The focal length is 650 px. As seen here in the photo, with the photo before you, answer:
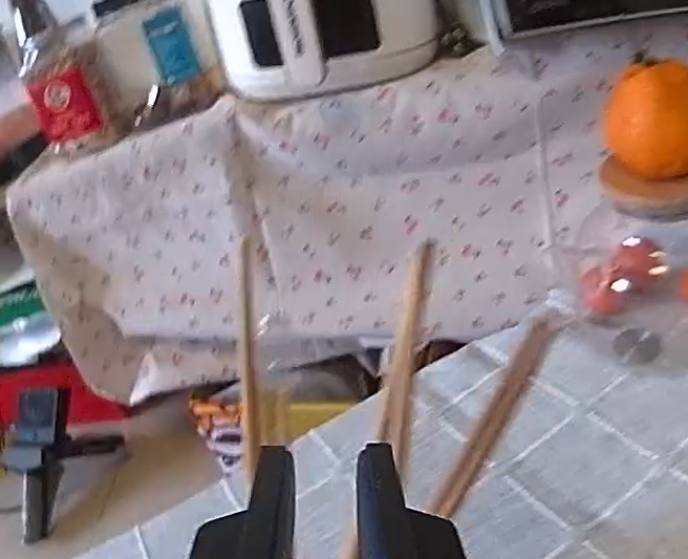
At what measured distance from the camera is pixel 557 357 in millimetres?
444

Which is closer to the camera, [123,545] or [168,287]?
[123,545]

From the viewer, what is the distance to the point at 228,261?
691mm

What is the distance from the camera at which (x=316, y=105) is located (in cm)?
61.7

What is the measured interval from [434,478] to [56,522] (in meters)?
0.66

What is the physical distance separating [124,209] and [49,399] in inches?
12.85

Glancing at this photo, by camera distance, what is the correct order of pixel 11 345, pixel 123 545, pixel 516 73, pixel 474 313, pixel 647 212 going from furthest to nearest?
pixel 11 345 > pixel 474 313 > pixel 516 73 > pixel 123 545 > pixel 647 212

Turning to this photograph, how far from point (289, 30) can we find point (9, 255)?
1.837ft

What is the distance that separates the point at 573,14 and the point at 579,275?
9.07 inches

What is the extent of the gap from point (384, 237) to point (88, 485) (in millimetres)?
562

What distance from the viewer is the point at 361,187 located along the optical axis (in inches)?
25.74

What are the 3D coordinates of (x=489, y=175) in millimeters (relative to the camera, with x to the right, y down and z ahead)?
(146, -105, 635)

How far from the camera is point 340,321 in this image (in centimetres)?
68.1

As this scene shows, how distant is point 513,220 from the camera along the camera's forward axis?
2.116 feet

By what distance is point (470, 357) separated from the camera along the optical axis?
47.2cm

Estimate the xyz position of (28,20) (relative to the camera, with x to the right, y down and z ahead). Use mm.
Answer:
(-433, -362, 767)

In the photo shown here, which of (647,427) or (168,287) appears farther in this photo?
(168,287)

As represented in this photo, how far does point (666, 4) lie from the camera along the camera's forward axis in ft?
1.62

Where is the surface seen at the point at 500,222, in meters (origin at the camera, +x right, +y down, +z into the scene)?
(0.160, -0.058, 0.647)

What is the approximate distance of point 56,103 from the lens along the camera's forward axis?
25.09 inches

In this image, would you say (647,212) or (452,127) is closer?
(647,212)

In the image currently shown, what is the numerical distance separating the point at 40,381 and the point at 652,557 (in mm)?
851

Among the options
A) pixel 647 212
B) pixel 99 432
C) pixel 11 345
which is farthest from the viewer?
pixel 99 432
